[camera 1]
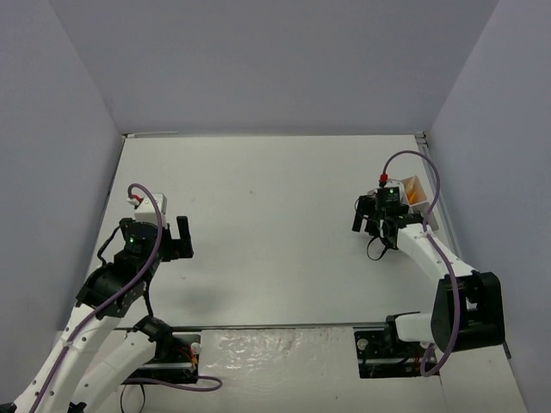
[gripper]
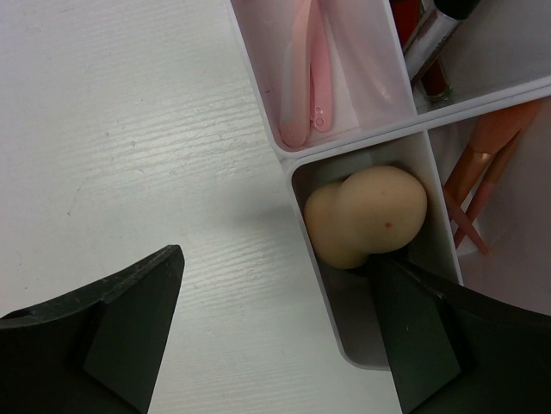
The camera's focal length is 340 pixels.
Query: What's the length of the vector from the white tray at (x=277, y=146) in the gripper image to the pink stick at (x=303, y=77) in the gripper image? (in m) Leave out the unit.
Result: 0.074
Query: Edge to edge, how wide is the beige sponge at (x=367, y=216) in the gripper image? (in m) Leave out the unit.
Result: 0.030
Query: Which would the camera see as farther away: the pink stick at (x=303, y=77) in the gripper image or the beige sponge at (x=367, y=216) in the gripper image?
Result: pink stick
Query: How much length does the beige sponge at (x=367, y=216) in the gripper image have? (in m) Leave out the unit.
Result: 0.046
